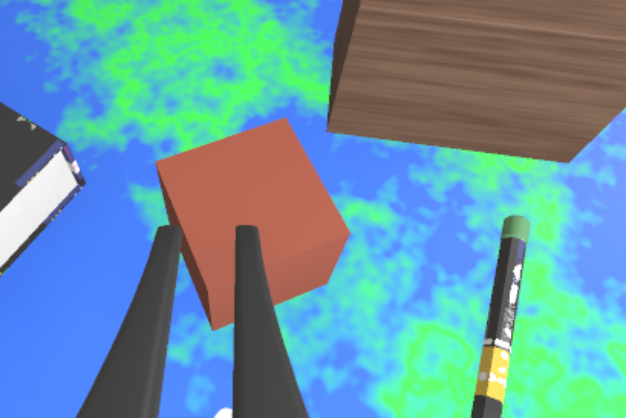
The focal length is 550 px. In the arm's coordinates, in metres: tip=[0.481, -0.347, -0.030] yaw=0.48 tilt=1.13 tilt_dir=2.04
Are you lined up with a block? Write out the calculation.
Block: at (487, 32)
Going straight down, the gripper lands at: (208, 238)
Error right in the picture ≈ 0.086 m
Error up in the picture ≈ 0.063 m
Picture right, in the arm's axes = (cos(yaw), sin(yaw)) = (cos(0.48), sin(0.48)) = (0.887, 0.462)
Picture up, in the arm's axes = (-sin(yaw), cos(yaw)) = (-0.462, 0.887)
Move = error right × picture right + error up × picture up = 0.086 × (0.887, 0.462) + 0.063 × (-0.462, 0.887) = (0.047, 0.096) m
Target = tip + move = (0.481, -0.347) + (0.047, 0.096) = (0.528, -0.251) m
Distance to move = √(0.047² + 0.096²) = 0.107 m
Lined up (within 0.02 m)? 0.107 ≥ 0.02, so no
